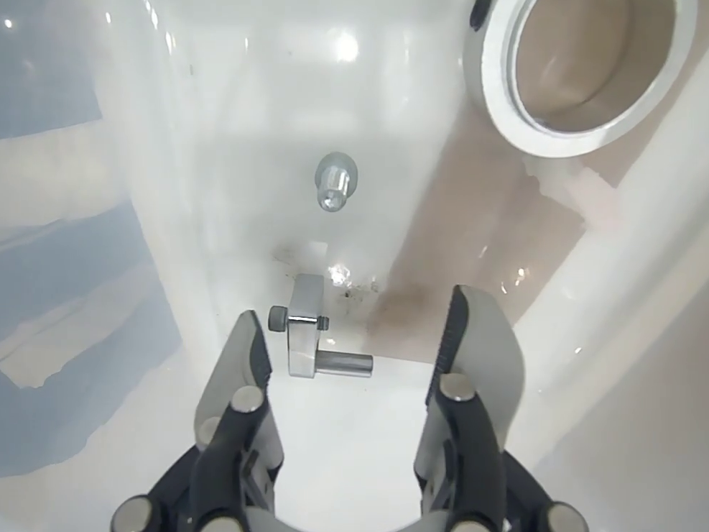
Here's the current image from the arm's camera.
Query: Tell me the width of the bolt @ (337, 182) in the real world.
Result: I'd put it at 1.3 cm.
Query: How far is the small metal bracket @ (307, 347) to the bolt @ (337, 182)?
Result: About 5.4 cm.
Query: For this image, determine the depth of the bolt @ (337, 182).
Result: 10.4 cm or so.
